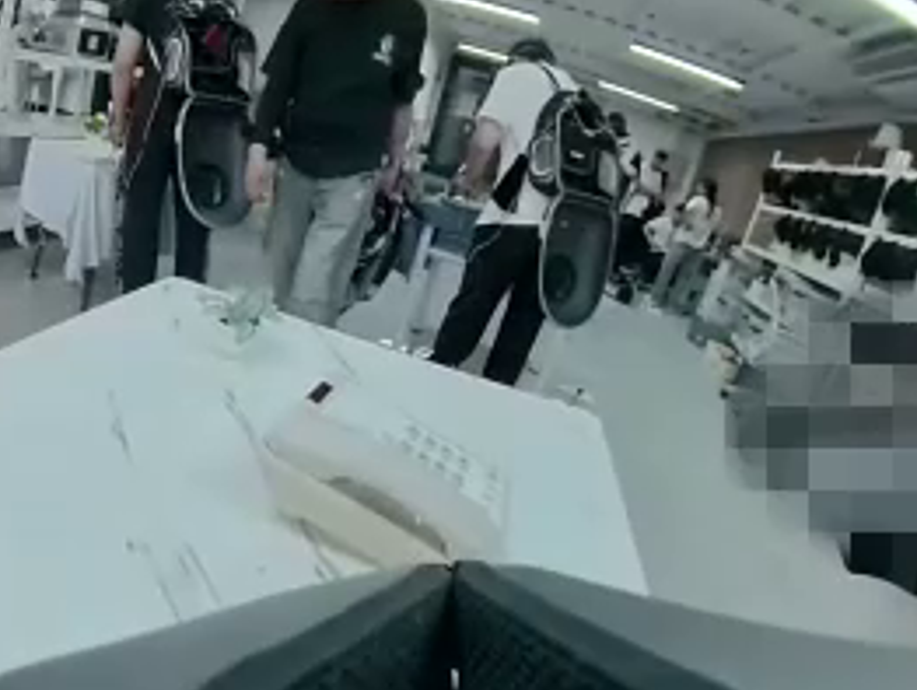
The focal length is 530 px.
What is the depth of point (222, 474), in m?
0.434
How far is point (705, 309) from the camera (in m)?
4.807
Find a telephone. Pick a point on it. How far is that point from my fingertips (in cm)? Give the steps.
Where the fingertips would meet: pixel (491, 564), depth ≈ 11.0 cm
Telephone: pixel (355, 467), depth ≈ 39.0 cm
Ahead = object depth - fingertip depth = 39.0 - 11.0 = 28.0 cm
Right of the fingertips ≈ -8.4 cm
Down from the fingertips ≈ 5.8 cm
Distance = √(ahead² + right² + down²) = √(28.0² + (-8.4)² + 5.8²) = 29.8 cm
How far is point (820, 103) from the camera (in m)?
4.371
